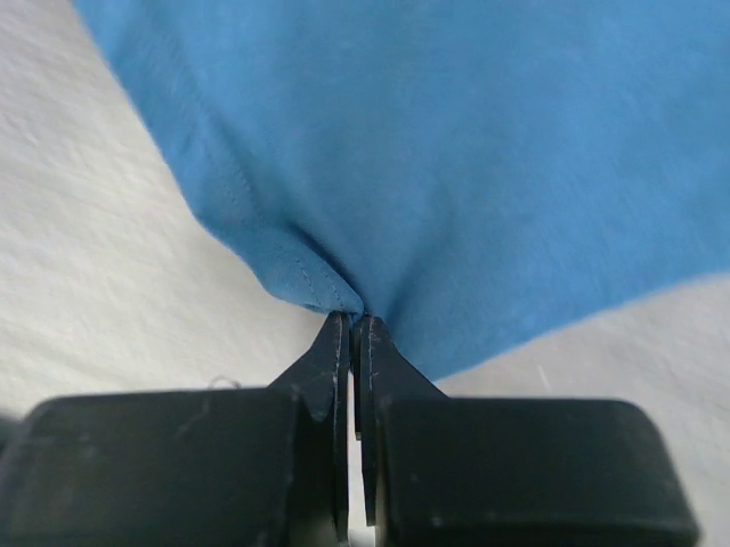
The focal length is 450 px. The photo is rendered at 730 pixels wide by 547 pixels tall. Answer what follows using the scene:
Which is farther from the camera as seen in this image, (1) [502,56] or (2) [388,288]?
(2) [388,288]

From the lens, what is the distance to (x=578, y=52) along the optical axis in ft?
0.424

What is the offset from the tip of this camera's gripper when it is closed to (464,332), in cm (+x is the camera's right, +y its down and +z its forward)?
(3.8, 0.3, 1.0)

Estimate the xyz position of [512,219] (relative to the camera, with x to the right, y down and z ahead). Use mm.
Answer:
(48, -18, 146)

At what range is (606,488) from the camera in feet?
0.098

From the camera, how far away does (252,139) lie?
0.458 ft

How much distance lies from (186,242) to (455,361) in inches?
4.14

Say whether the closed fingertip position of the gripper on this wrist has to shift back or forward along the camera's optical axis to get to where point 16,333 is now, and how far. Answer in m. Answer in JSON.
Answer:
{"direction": "forward", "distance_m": 0.022}

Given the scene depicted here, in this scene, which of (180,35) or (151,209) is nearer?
(180,35)

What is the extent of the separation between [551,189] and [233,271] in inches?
4.36

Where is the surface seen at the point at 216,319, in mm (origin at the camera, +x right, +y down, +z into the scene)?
(-56, 17, 165)

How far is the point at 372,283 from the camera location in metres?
0.154

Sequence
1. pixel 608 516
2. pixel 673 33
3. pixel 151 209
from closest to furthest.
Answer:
pixel 608 516, pixel 673 33, pixel 151 209

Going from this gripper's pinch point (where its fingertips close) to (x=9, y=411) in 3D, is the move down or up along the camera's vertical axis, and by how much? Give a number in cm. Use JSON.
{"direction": "down", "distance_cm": 4.0}

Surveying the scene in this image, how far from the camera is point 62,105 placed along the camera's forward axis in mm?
141

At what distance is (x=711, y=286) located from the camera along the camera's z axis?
0.153 meters

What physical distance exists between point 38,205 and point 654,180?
205mm

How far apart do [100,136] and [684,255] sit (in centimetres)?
19.6

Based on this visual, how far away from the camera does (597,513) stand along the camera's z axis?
29 millimetres

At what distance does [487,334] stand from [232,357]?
0.096 metres

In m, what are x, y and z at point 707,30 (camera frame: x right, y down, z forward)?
(0.096, -0.068, 0.125)

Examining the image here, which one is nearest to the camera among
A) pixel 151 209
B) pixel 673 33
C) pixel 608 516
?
pixel 608 516

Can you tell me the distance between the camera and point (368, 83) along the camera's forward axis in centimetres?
13.4

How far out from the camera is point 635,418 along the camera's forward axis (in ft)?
0.110

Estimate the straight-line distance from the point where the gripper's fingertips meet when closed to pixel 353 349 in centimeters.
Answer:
3.7

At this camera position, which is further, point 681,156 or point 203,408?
point 681,156

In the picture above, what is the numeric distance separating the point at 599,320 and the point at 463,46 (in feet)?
0.341
